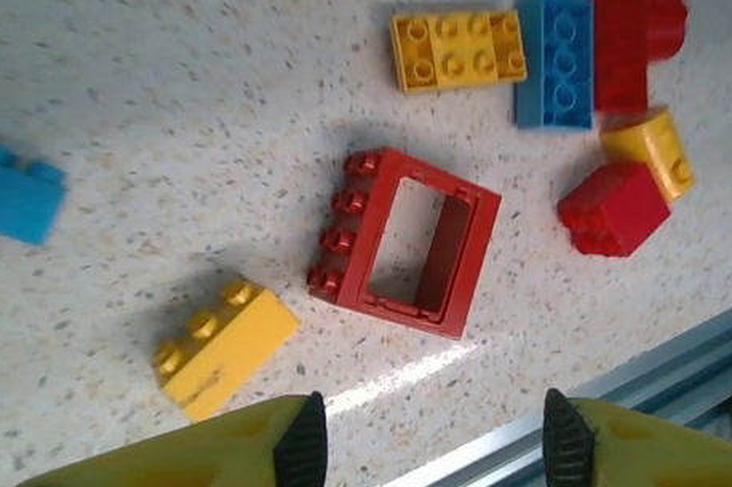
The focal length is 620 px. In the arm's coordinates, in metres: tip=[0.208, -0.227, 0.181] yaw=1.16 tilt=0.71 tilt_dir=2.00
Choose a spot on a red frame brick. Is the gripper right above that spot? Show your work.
Red frame brick: at (469, 262)
Spot straight below the gripper: (235, 309)
Error right in the image ~ 0.094 m
Error up in the image ~ 0.015 m
Image right, in the arm's axes = (cos(yaw), sin(yaw)) = (cos(1.16), sin(1.16)) = (0.399, 0.917)
Image up, in the arm's axes = (-sin(yaw), cos(yaw)) = (-0.917, 0.399)
Move = error right * image right + error up * image up = 0.094 * (0.399, 0.917) + 0.015 * (-0.917, 0.399) = (0.024, 0.092) m
Goal = tip + move = (0.208, -0.227) + (0.024, 0.092) = (0.232, -0.135) m
Length of the move = sqrt(0.024**2 + 0.092**2) = 0.095 m
Lined up (within 0.02 m)? 0.095 >= 0.02, so no
